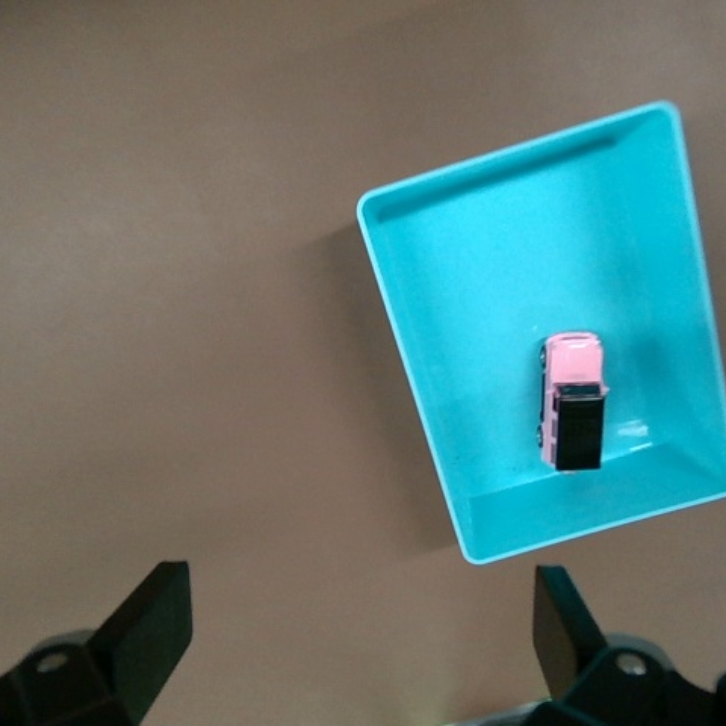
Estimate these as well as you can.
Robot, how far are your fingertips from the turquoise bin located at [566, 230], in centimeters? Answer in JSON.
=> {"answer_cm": 40.6}
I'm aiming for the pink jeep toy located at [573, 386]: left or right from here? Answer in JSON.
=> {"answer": "right"}
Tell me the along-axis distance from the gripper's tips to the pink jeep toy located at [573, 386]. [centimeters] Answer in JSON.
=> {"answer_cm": 32.7}
